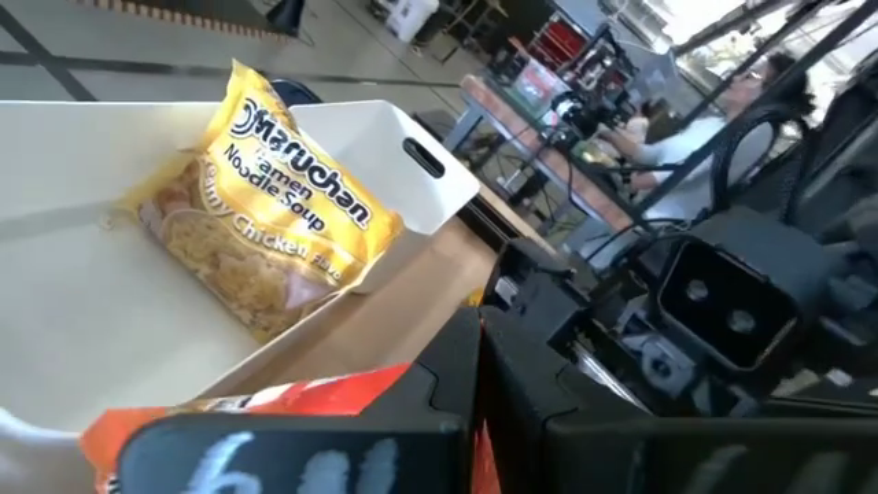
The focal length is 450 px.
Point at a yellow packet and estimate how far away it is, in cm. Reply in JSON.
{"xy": [275, 206], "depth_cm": 23.5}
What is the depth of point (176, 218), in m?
0.241
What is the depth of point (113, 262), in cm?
23.3
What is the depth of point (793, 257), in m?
0.148
